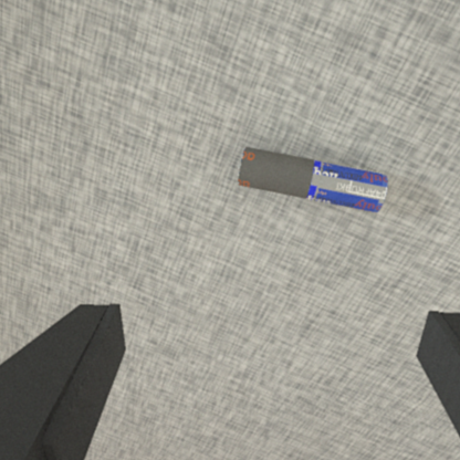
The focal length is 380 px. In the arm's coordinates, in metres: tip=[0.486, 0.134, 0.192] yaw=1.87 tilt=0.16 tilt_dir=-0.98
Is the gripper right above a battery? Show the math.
Battery: pixel (312, 179)
Going straight down, the gripper lands at: (291, 177)
Offset right in the image ≈ 0.008 m
Offset up in the image ≈ 0.000 m
Image right, in the arm's axes = (cos(yaw), sin(yaw)) = (cos(1.87), sin(1.87)) = (-0.295, 0.956)
Image up, in the arm's axes = (-sin(yaw), cos(yaw)) = (-0.956, -0.295)
Move = offset right · image right + offset up · image up = 0.008 · (-0.295, 0.956) + 0.000 · (-0.956, -0.295) = (-0.002, 0.008) m
New position = tip + move = (0.486, 0.134) + (-0.002, 0.008) = (0.484, 0.142) m
Length of the move = √((-0.002)² + 0.008²) = 0.008 m
Lined up (within 0.02 m)? 0.008 < 0.02, so yes
